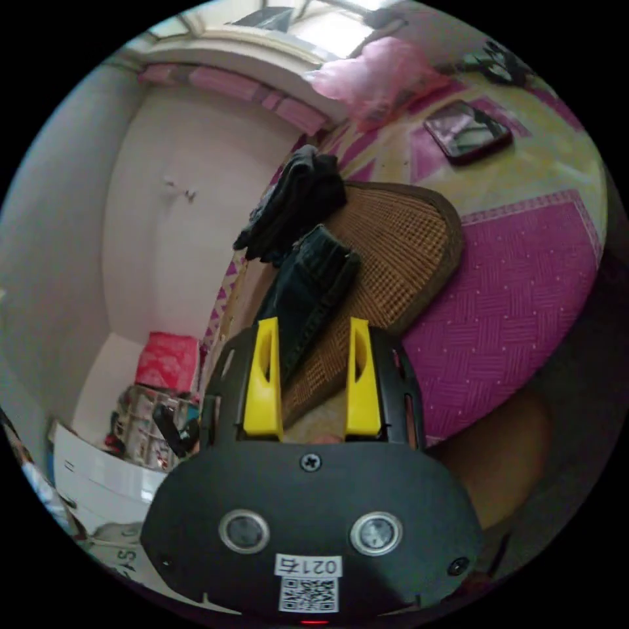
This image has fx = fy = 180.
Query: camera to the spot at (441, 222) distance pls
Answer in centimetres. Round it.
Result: About 17 centimetres
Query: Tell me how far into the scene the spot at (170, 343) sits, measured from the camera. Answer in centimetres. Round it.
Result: About 252 centimetres
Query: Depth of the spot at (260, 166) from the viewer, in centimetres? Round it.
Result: About 150 centimetres
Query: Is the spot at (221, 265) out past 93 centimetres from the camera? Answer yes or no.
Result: Yes
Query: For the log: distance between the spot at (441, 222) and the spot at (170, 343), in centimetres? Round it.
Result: About 352 centimetres
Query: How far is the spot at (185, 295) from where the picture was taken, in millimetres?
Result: About 2270 millimetres
